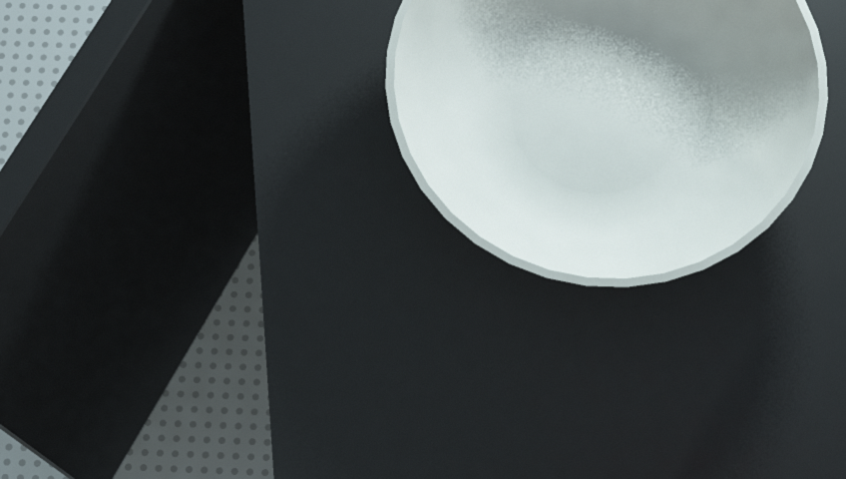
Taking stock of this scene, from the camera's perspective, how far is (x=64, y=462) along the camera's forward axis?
77.1 cm

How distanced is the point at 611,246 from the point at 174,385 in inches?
15.62

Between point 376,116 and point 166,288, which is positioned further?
point 166,288

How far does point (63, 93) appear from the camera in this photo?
0.589m

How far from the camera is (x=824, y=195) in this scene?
0.574 meters

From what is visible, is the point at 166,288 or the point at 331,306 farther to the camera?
the point at 166,288

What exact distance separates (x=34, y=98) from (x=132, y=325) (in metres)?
0.230

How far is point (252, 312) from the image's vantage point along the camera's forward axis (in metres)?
0.896

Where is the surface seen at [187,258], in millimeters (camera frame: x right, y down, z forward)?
(-121, 10, 803)

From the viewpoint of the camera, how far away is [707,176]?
56.9 centimetres

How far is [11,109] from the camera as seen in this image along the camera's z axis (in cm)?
93.6

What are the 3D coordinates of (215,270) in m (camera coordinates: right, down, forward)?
(-0.115, 0.017, 0.864)

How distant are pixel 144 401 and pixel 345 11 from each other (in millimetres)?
332

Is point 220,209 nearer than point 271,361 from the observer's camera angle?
No

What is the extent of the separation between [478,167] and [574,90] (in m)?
0.049

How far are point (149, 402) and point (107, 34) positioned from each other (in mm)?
316

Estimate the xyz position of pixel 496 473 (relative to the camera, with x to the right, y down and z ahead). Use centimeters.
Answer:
(2.6, 8.2, 54.4)

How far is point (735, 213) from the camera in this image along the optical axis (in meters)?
0.549

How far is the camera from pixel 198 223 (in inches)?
31.17

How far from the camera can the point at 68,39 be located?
950 mm

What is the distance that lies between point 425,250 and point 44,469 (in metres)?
0.388
